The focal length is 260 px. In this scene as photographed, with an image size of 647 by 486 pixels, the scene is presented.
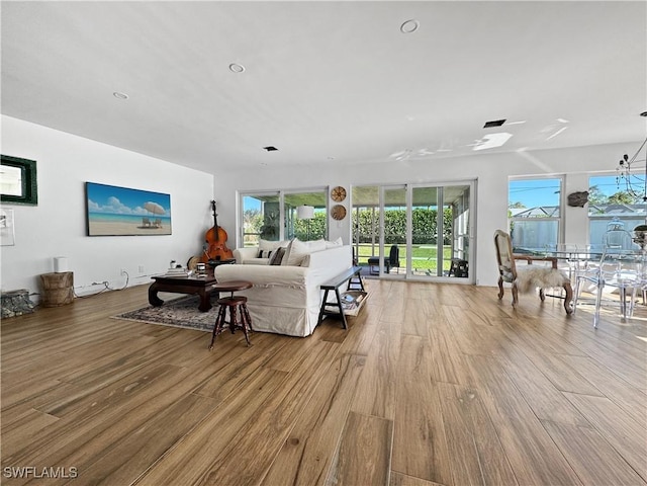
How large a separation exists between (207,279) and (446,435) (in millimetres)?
3085

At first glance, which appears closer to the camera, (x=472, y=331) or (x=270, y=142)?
(x=472, y=331)

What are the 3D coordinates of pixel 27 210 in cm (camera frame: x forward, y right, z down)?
(369, -418, -46)

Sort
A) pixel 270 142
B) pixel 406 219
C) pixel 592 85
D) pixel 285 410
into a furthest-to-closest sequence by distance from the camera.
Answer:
pixel 406 219 > pixel 270 142 > pixel 592 85 > pixel 285 410

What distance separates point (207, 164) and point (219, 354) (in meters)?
5.03

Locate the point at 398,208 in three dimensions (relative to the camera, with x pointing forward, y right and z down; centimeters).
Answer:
(593, 171, -79)

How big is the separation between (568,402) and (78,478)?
261cm

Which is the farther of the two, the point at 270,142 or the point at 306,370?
the point at 270,142

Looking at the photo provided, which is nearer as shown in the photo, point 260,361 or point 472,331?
point 260,361

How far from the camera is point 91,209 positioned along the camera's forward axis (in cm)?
439

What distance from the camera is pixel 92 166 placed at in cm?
444

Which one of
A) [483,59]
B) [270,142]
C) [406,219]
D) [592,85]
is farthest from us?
[406,219]

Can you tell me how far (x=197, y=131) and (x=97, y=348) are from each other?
10.2 feet

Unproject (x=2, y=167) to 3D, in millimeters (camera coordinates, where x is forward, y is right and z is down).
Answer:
(3449, -4245, -996)

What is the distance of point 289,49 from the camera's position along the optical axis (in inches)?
85.0

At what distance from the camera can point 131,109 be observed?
325cm

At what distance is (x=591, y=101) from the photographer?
304cm

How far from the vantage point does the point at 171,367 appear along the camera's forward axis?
205 centimetres

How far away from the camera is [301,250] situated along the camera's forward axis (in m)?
2.97

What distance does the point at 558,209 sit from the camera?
16.4 ft

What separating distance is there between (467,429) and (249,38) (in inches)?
118

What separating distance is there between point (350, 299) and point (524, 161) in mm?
4447

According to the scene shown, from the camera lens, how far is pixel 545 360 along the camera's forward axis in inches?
83.7
